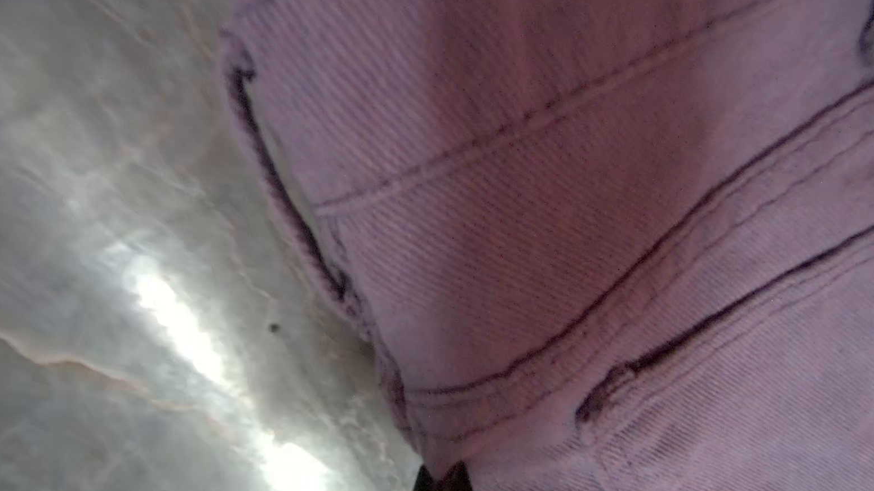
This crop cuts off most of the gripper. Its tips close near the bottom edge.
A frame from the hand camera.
the cloth at pixel [634, 152] camera distance - 10.0 cm
the back pocket camera distance - 12.3 cm
alignment offset from the gripper axis to the cloth at pixel [634, 152] - 5.1 cm right / 6.8 cm up
the back pocket horizontal offset from tool tip - 10.3 cm right
